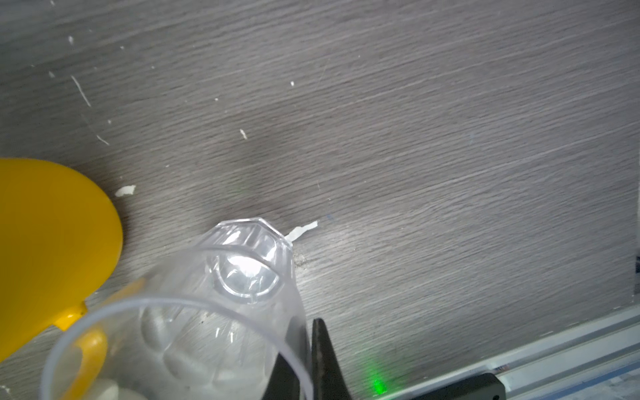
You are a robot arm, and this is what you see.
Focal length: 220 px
camera proximity the spot at pixel [538, 271] vs the spot at pixel [85, 100]: the spot at pixel [85, 100]
farthest of the spot at pixel [131, 96] and the spot at pixel [426, 359]: the spot at pixel [426, 359]
measured depth of the spot at pixel [567, 108]: 0.16 m
the spot at pixel [497, 191] depth (from camera): 0.16 m
the spot at pixel [476, 119] camera range: 0.15 m
real distance the spot at pixel [497, 191] to the spot at pixel [538, 271]: 0.08 m
straight-line distance the spot at pixel [476, 119] to the spot at pixel [85, 100]: 0.24 m
